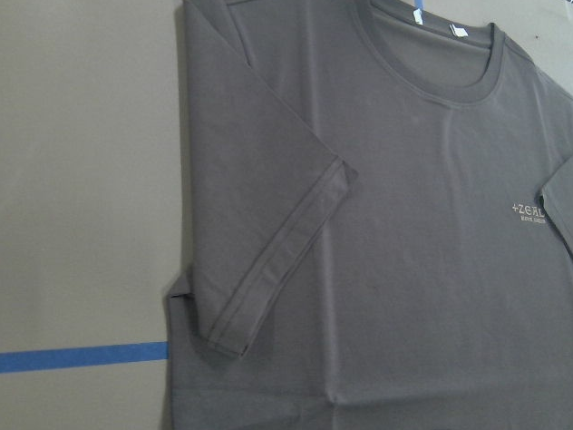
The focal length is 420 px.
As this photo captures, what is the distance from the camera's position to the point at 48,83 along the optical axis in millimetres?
256

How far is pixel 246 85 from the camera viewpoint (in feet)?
1.027

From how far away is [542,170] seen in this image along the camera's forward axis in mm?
443

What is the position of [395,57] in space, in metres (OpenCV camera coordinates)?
(0.101, -0.146, 0.390)

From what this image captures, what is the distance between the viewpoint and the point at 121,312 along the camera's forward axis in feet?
0.795

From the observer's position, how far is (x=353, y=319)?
30.3cm

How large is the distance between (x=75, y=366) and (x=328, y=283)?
0.542ft

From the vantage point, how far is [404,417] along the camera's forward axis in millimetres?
302

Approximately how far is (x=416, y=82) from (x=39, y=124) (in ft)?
1.024

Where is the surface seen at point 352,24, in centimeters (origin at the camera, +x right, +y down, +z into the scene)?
(5.9, -16.9, 37.6)

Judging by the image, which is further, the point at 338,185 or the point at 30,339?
the point at 338,185

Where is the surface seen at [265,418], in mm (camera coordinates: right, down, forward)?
(-13, 126, 260)

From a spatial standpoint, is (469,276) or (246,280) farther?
(469,276)

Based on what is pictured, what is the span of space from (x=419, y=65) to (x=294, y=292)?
0.256 m

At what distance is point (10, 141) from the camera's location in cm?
24.0

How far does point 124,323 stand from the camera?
0.794ft

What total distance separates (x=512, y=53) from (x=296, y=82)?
0.959 feet

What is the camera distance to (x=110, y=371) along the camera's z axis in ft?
0.765

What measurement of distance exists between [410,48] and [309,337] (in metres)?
0.287

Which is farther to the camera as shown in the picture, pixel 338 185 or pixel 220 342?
pixel 338 185

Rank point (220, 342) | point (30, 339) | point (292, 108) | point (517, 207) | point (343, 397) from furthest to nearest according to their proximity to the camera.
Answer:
1. point (517, 207)
2. point (292, 108)
3. point (343, 397)
4. point (220, 342)
5. point (30, 339)

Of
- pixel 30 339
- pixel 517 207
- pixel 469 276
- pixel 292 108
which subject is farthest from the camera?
pixel 517 207

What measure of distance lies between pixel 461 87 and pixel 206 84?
0.264 metres
